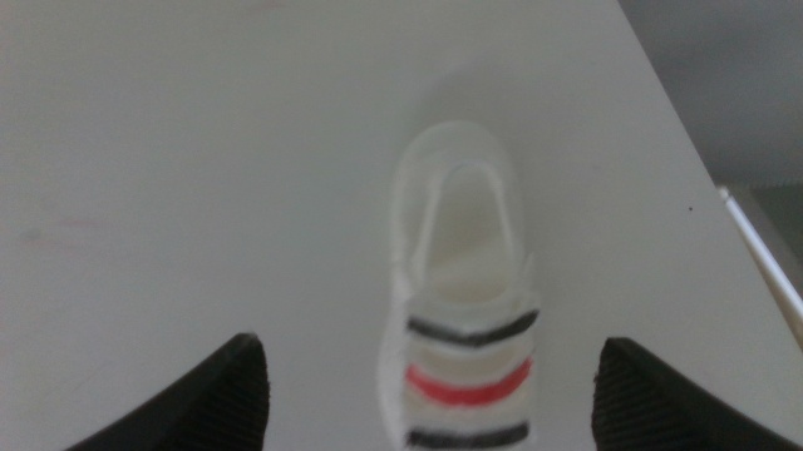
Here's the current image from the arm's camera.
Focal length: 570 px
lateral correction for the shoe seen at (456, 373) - right
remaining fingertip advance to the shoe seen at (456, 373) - 5 cm
